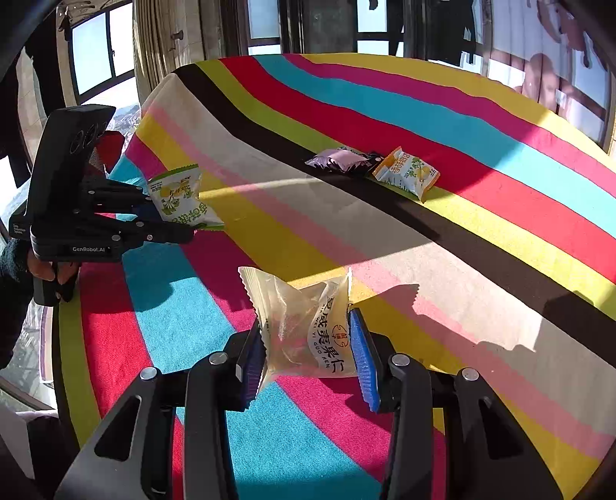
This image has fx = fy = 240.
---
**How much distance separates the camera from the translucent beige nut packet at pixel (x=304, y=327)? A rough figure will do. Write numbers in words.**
eleven centimetres

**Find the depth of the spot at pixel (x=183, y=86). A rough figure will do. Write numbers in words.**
thirty centimetres

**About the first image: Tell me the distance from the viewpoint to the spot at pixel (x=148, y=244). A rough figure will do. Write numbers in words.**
twenty centimetres

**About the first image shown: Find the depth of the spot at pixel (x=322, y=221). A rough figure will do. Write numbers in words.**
twenty-one centimetres

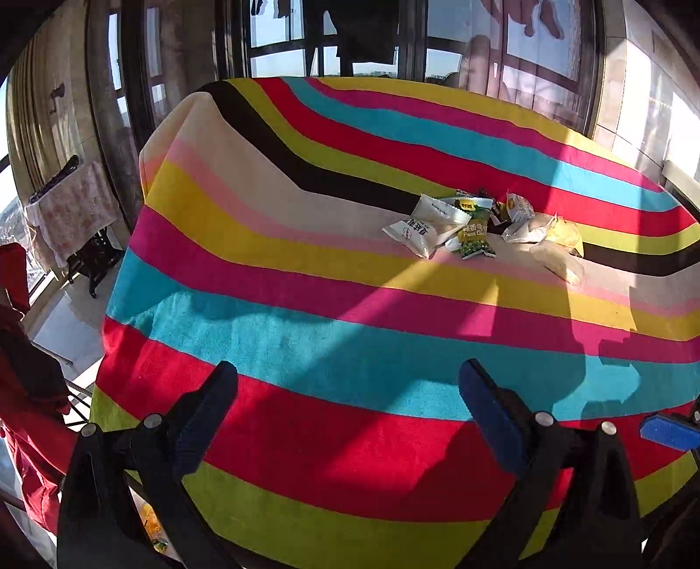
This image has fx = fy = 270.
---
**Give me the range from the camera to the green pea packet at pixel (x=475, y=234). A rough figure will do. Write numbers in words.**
twenty-five centimetres

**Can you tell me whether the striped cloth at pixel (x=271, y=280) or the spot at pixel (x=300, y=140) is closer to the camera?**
the striped cloth at pixel (x=271, y=280)

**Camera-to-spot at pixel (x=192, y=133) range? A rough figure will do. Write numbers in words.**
twenty centimetres

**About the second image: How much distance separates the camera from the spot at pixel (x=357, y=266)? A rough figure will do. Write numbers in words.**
twenty-five centimetres

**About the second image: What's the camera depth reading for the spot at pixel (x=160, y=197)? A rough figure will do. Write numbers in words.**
nineteen centimetres

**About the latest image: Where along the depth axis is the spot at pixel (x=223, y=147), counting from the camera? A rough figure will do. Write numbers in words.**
twenty-three centimetres

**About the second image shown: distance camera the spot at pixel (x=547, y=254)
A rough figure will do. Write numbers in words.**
twenty-five centimetres

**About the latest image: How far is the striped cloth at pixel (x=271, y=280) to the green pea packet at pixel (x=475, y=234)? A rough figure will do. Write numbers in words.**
twenty-one centimetres

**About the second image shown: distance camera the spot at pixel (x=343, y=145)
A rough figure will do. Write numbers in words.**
thirty-five centimetres

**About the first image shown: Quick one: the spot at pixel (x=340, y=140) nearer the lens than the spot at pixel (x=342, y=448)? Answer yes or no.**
no

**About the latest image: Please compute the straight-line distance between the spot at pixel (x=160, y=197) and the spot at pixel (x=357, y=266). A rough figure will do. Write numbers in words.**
twenty centimetres

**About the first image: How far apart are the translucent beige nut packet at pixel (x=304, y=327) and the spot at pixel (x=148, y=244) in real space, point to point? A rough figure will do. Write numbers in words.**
twenty centimetres

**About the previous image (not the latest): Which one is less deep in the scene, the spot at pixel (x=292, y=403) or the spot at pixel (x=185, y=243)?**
the spot at pixel (x=292, y=403)

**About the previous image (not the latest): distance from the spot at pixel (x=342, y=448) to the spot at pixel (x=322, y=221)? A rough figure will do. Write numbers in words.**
eighteen centimetres

